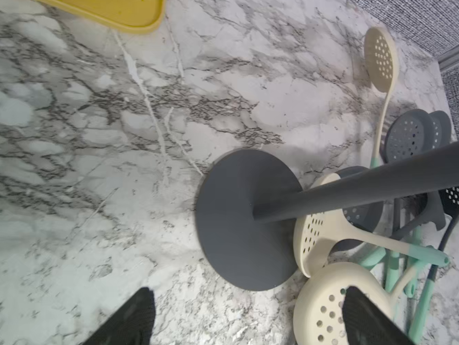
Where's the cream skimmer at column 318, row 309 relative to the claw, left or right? right
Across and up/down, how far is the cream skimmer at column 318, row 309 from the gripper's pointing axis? 6.9 cm to the right; 12.1 cm down
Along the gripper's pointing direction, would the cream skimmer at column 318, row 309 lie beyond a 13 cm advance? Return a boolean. false
